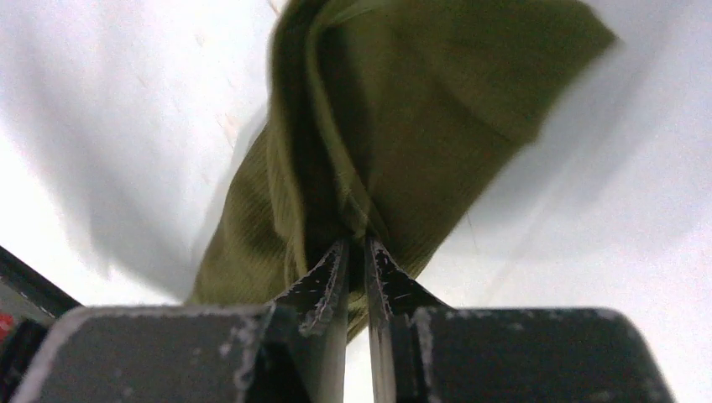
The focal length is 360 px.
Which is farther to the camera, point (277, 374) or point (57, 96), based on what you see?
point (57, 96)

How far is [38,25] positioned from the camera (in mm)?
178

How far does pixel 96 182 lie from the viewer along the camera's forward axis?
20.5 cm

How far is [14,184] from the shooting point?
0.777 feet

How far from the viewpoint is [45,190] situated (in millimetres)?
226

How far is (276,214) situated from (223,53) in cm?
7.0

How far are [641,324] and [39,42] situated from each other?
0.295 m

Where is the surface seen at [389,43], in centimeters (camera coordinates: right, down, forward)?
(1.0, -5.2, 11.6)

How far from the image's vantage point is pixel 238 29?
14.1 centimetres

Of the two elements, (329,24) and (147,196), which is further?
(147,196)

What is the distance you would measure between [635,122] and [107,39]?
0.701 feet

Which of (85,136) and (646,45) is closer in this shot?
(646,45)

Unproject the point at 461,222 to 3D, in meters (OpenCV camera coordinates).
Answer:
(0.038, 0.007, 0.136)

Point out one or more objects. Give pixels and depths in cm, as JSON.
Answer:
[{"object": "olive cloth", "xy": [395, 109], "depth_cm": 12.2}]

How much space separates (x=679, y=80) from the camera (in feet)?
0.325

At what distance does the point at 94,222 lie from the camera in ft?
0.720

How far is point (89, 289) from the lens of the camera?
25.1 centimetres

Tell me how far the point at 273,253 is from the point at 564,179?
0.112 m
